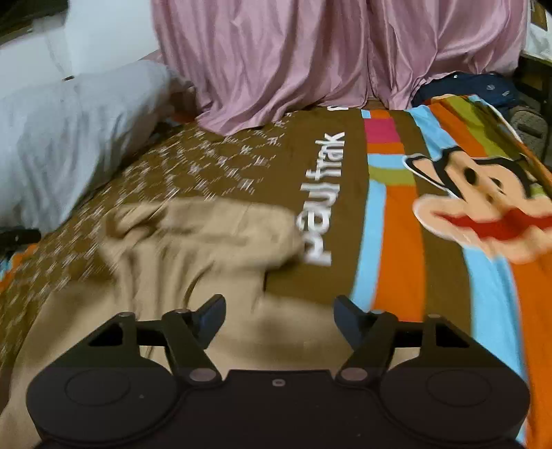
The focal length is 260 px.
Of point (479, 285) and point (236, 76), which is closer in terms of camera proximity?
point (479, 285)

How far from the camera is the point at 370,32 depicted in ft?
2.244

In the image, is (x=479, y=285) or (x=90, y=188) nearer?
(x=479, y=285)

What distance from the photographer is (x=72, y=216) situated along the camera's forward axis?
0.569 m

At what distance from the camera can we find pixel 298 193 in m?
0.455

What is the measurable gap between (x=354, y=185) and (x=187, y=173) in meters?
0.387

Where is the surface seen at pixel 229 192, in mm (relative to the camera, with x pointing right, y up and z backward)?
(-98, 92, -497)

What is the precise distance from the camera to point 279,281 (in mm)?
328

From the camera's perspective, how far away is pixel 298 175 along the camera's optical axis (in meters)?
0.495

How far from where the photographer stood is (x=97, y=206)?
1.872ft

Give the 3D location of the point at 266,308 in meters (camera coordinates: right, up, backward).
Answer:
(-0.014, -0.078, -0.280)

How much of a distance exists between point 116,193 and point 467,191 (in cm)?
82.0

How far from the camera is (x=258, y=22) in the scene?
2.008 ft

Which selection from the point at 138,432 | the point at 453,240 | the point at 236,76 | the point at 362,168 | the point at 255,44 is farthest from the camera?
the point at 236,76

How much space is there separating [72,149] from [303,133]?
690mm

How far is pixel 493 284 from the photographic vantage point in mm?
240

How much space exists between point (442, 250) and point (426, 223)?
5.7cm

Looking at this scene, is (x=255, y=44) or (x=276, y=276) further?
(x=255, y=44)

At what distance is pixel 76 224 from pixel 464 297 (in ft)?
2.705

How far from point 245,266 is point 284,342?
0.113 meters

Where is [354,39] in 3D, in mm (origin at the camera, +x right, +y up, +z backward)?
(276, 726, -702)

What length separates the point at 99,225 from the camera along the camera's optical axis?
19.97 inches

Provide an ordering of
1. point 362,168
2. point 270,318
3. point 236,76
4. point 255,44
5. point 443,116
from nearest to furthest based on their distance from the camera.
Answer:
point 270,318, point 362,168, point 443,116, point 255,44, point 236,76
